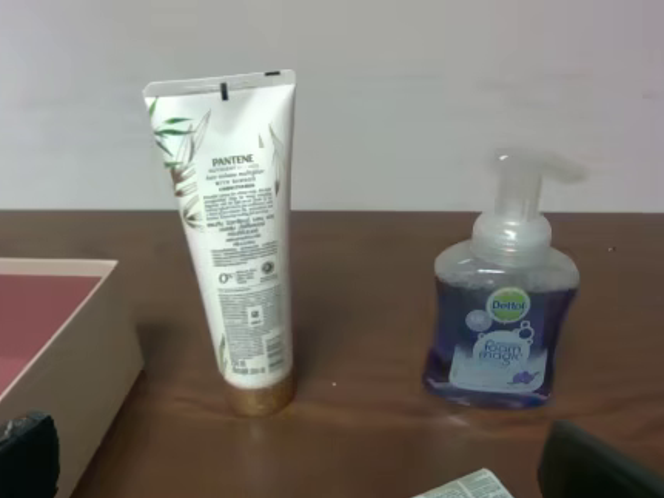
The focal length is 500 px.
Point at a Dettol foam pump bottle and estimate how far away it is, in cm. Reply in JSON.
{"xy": [501, 315], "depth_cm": 28.7}
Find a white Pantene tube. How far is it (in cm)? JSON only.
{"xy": [238, 249], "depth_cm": 27.3}
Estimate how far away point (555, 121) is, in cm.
52.1
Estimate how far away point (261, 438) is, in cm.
31.5
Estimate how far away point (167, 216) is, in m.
0.630
